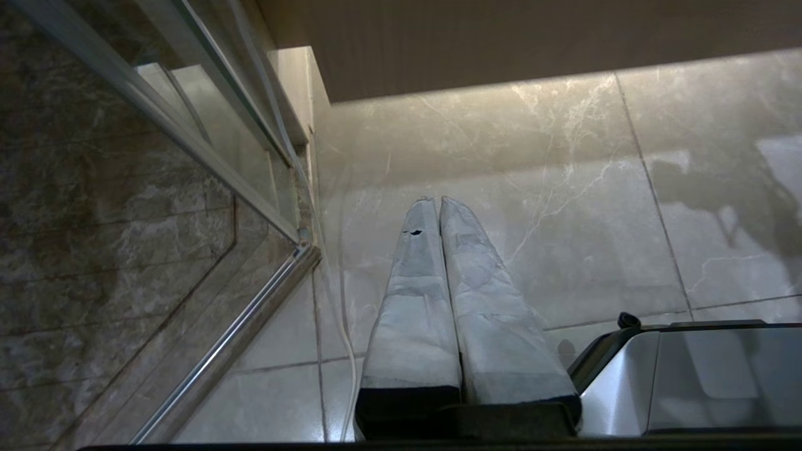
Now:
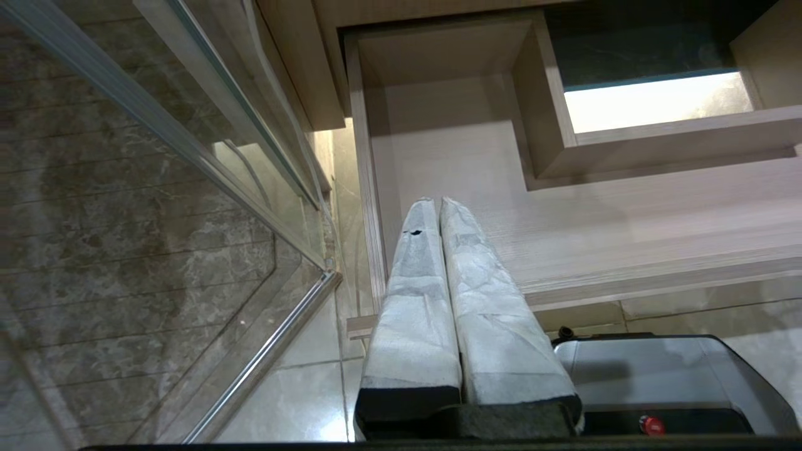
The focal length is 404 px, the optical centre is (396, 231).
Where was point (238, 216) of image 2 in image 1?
[189, 177]
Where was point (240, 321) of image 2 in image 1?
[189, 310]
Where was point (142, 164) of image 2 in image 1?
[69, 114]
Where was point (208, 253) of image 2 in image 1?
[149, 224]
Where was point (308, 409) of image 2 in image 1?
[275, 427]
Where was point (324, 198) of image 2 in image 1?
[298, 152]
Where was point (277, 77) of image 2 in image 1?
out of view
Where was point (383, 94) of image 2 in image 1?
out of view
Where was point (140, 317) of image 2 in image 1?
[55, 306]
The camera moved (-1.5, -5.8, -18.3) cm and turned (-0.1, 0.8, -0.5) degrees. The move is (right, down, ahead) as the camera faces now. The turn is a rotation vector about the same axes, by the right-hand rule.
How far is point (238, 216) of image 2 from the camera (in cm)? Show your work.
Match in image 1: (189, 177)
Lens distortion: small
Without the rotation = (189, 177) rotated by (0.1, -0.8, 0.5) degrees = (182, 174)
Disparity in x = 182 - 238 = -56 px
Pixels from centre = 182 - 396 = -214 px
Depth = (focal length * move right - pixels from centre * move ahead) / disparity = (404 * (-1.5) - (-214) * (-18.3)) / (-56) = (-606 - 3916.2) / (-56) = -4522.2 / (-56) = 80.8 cm
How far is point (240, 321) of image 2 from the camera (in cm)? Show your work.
Match in image 1: (189, 310)
Lens distortion: small
Without the rotation = (189, 310) rotated by (0.1, -0.8, 0.5) degrees = (181, 308)
Disparity in x = 181 - 240 = -59 px
Pixels from centre = 181 - 396 = -215 px
Depth = (focal length * move right - pixels from centre * move ahead) / disparity = (404 * (-1.5) - (-215) * (-18.3)) / (-59) = (-606 - 3934.5) / (-59) = -4540.5 / (-59) = 77.0 cm
